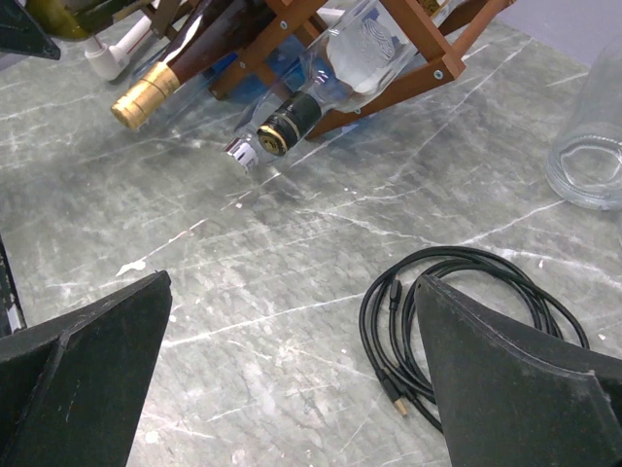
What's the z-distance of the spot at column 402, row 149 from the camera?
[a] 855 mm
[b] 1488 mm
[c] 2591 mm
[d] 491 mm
[d]

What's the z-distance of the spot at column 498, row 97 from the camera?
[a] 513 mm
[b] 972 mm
[a]

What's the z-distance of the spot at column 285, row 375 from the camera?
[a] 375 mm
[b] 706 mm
[a]

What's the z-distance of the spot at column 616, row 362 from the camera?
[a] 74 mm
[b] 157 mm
[a]

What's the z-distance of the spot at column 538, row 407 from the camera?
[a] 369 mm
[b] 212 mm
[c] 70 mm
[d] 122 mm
[c]

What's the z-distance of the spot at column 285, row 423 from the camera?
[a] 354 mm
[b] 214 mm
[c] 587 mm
[a]

